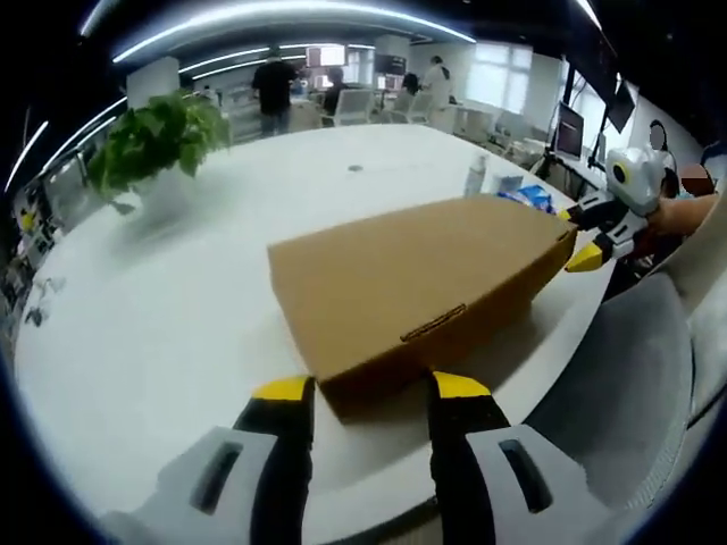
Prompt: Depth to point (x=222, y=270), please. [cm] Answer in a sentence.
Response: Point (x=222, y=270) sits 30 centimeters from the camera.

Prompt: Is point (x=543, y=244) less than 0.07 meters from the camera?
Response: No.

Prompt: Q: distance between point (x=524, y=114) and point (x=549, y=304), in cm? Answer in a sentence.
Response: Going straight from point (x=524, y=114) to point (x=549, y=304) covers 498 centimeters.

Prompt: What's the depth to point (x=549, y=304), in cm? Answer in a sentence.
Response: Point (x=549, y=304) lies at roughly 28 centimeters from the camera.

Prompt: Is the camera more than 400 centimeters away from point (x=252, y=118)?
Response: No.

